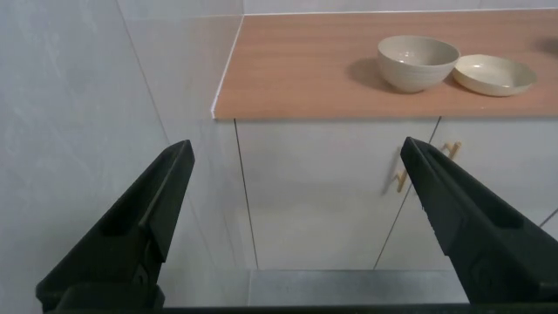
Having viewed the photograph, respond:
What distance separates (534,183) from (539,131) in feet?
0.509

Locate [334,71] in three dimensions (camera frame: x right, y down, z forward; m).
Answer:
(0.115, -0.183, 0.581)

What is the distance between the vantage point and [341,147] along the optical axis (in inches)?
20.88

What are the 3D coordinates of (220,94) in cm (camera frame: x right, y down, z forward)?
(-10.7, -12.2, 52.8)

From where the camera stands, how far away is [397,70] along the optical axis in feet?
1.629

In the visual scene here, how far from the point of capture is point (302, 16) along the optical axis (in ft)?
2.786

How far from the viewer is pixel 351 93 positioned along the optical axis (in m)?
0.513

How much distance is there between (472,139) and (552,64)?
0.342 metres

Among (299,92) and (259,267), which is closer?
(299,92)

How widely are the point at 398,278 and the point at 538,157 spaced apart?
63.6cm

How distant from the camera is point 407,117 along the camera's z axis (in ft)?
1.539

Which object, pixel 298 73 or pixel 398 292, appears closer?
pixel 298 73

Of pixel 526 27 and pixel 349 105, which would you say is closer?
pixel 349 105

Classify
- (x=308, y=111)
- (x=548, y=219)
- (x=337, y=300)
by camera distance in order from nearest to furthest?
(x=308, y=111), (x=548, y=219), (x=337, y=300)

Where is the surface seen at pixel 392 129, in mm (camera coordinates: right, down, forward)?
(198, -53, 488)

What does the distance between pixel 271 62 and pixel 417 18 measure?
0.528 m

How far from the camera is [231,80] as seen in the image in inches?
22.12

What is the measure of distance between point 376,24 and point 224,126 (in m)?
0.584

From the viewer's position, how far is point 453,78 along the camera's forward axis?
546 mm

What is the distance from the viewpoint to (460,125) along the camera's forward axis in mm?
485

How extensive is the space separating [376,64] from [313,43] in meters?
0.173

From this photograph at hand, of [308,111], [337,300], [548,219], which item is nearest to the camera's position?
[308,111]

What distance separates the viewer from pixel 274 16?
0.847 metres
